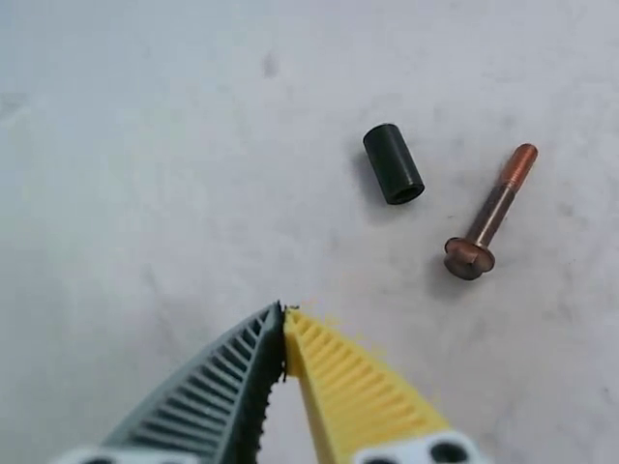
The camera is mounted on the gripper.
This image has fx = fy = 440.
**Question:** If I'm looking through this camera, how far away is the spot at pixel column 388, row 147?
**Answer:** approx. 19.7 centimeters

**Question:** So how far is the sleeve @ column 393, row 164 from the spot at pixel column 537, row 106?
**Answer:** approx. 9.0 centimeters

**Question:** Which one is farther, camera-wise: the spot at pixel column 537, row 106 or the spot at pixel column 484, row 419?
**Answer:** the spot at pixel column 537, row 106

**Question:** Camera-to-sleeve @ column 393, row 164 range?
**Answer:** approx. 19.4 centimeters

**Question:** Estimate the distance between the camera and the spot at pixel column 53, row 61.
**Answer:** approx. 25.7 centimeters

